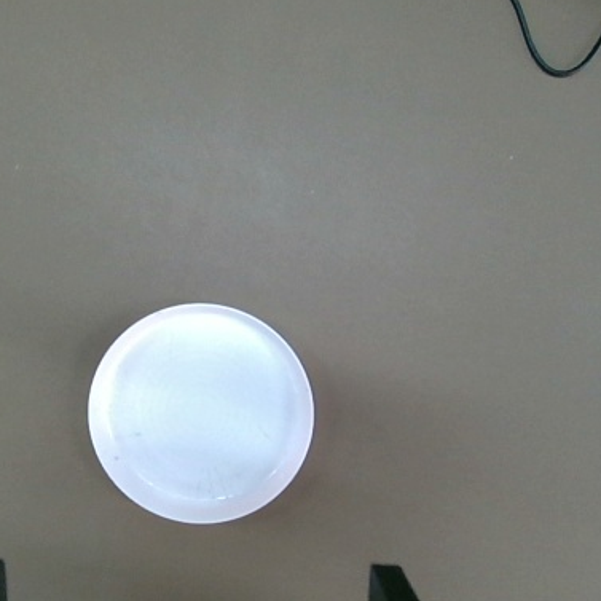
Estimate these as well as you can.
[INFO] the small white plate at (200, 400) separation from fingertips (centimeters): 36
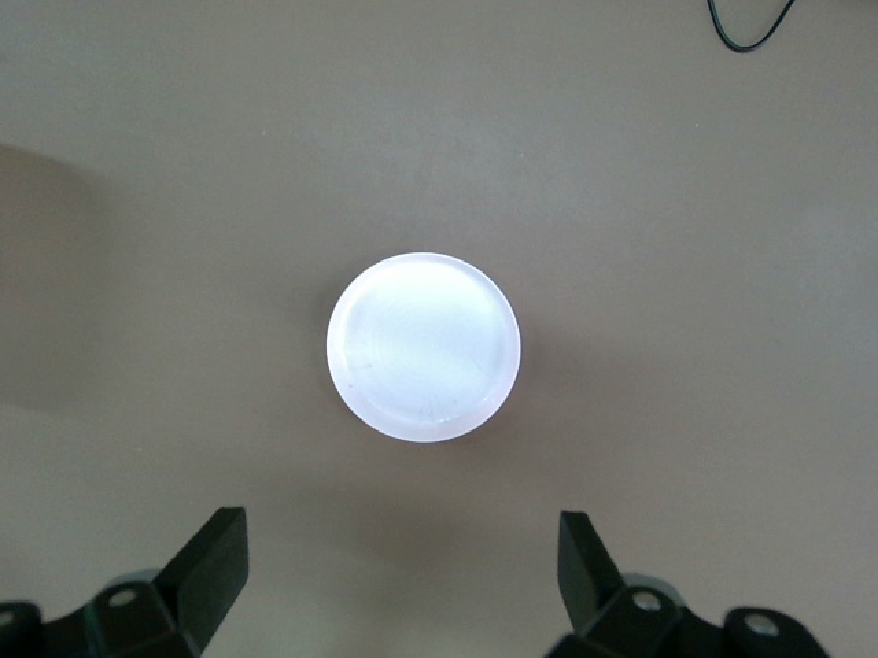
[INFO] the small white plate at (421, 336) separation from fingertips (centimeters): 36
